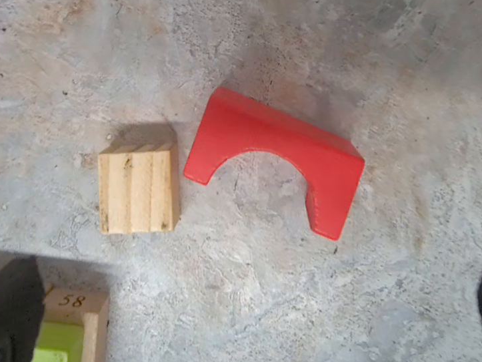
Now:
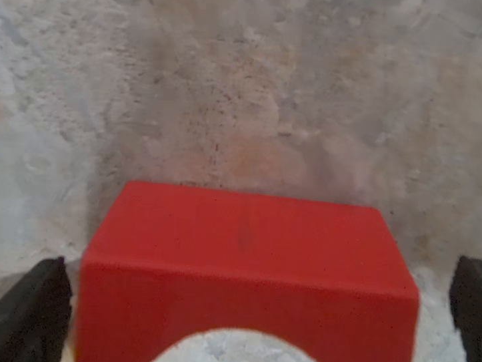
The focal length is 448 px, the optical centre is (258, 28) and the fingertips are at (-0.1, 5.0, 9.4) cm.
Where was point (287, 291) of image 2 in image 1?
[303, 139]
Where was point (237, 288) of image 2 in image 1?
[278, 133]
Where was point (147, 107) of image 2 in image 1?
[239, 49]
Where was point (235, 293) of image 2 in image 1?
[277, 136]
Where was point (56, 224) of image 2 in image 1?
[171, 100]
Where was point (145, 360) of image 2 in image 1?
[225, 157]
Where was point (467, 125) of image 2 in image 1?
[409, 109]
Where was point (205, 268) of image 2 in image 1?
[265, 119]
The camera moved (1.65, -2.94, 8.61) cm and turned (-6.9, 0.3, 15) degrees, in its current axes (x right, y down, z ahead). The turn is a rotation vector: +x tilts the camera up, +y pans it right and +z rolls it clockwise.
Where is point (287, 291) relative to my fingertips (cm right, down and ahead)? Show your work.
Match in image 1: (303, 139)
Lens distortion: small
Corrected for the turn = (303, 139) rotated by (6.9, -0.3, -15) degrees = (319, 69)
Disparity in y = 69 - 291 = -222 px
Pixels from centre = 69 - 28 = 41 px
Depth = (focal length · move down - pixels from centre · move ahead) / disparity = (448 · (-2.94) - 41 · 8.61) / (-222) = (-1317.12 - 353.01) / (-222) = -1670.13 / (-222) = 7.5 cm
Right of the camera ≈ 0.5 cm
Down from the camera ≈ 4.1 cm
Offset = (right, down, depth) - fingertips = (0.5, 4.1, 7.5) - (-0.1, 5.0, 9.4) = (0.6, -0.9, -1.9) cm
If I closed now, would that point be between the fingertips? maybe
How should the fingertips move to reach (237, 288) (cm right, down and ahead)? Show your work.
Match in image 1: (278, 133)
Lens distortion: small
Corrected for the turn = (278, 133) rotated by (6.9, -0.3, -15) degrees = (294, 70)
Disparity in y = 70 - 288 = -218 px
Pixels from centre = 70 - 28 = 42 px
Depth = (focal length · move down - pixels from centre · move ahead) / disparity = (448 · (-2.94) - 42 · 8.61) / (-218) = (-1317.12 - 361.62) / (-218) = -1678.74 / (-218) = 7.7 cm
Right of the camera ≈ -0.3 cm
Down from the camera ≈ 4.1 cm
Offset = (right, down, depth) - fingertips = (-0.3, 4.1, 7.7) - (-0.1, 5.0, 9.4) = (-0.2, -0.9, -1.7) cm
If I closed now, would that point be between the fingertips? maybe
